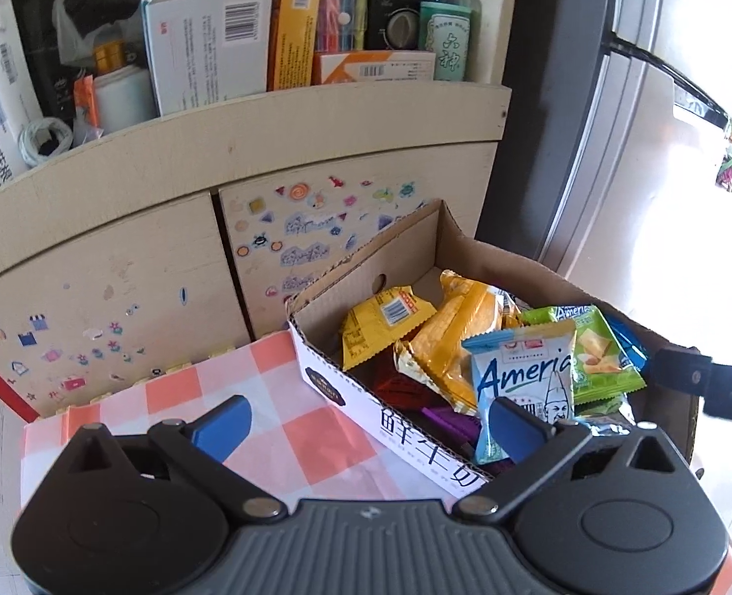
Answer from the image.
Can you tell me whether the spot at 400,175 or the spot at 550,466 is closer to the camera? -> The spot at 550,466.
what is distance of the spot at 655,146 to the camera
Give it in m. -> 0.276 m.
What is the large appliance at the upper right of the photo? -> A refrigerator
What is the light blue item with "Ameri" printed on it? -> A snack packet
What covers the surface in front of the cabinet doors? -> A pink-and-white checked cloth
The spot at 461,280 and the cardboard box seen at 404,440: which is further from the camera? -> The spot at 461,280.
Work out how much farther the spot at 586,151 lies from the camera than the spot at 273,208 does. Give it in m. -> 0.045 m.
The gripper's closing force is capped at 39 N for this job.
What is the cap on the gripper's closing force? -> The closing force is capped at 39 N.
